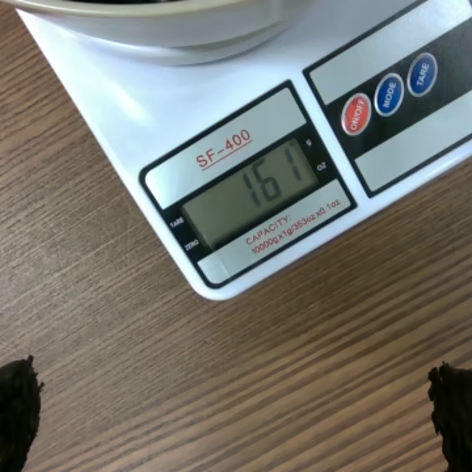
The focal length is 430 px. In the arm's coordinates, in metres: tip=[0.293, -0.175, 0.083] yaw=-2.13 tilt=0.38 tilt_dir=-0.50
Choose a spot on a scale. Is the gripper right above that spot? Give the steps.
Scale: at (266, 143)
Spot straight below the gripper: (249, 297)
Offset right in the picture ~ 0.006 m
Offset up in the picture ~ 0.064 m
Picture right, in the arm's axes = (cos(yaw), sin(yaw)) = (cos(-2.13), sin(-2.13)) = (-0.531, -0.848)
Picture up, in the arm's axes = (-sin(yaw), cos(yaw)) = (0.848, -0.531)
Move = offset right * picture right + offset up * picture up = 0.006 * (-0.531, -0.848) + 0.064 * (0.848, -0.531) = (0.051, -0.039) m
Goal = tip + move = (0.293, -0.175) + (0.051, -0.039) = (0.344, -0.214) m
Distance to move = sqrt(0.051**2 + (-0.039)**2) = 0.064 m
Lined up (within 0.02 m)? 0.064 >= 0.02, so no
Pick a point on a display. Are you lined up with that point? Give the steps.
Display: at (264, 185)
Spot straight below the gripper: (249, 297)
Offset right in the picture ~ 0.005 m
Offset up in the picture ~ 0.048 m
Picture right, in the arm's axes = (cos(yaw), sin(yaw)) = (cos(-2.13), sin(-2.13)) = (-0.531, -0.848)
Picture up, in the arm's axes = (-sin(yaw), cos(yaw)) = (0.848, -0.531)
Move = offset right * picture right + offset up * picture up = 0.005 * (-0.531, -0.848) + 0.048 * (0.848, -0.531) = (0.038, -0.030) m
Goal = tip + move = (0.293, -0.175) + (0.038, -0.030) = (0.331, -0.205) m
Distance to move = sqrt(0.038**2 + (-0.030)**2) = 0.048 m
Lined up (within 0.02 m)? 0.048 >= 0.02, so no
